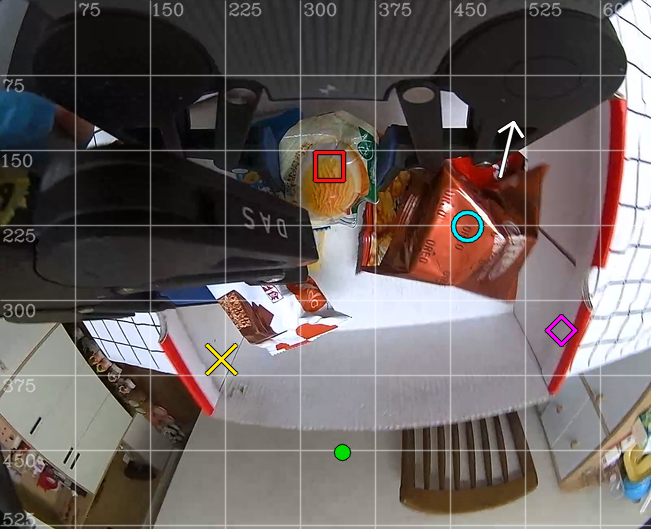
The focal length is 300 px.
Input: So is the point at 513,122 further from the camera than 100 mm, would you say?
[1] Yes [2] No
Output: [2] No
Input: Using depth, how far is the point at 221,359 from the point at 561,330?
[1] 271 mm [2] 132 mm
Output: [1] 271 mm
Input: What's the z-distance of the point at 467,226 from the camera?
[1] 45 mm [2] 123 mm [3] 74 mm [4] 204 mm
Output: [2] 123 mm
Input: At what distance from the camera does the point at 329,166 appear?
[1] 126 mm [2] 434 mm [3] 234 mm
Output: [1] 126 mm
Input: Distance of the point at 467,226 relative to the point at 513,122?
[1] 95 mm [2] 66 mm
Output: [2] 66 mm
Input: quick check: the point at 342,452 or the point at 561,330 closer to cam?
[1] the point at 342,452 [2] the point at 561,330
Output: [2] the point at 561,330
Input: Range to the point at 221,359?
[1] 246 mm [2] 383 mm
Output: [1] 246 mm
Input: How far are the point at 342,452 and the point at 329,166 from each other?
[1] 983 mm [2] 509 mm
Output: [1] 983 mm
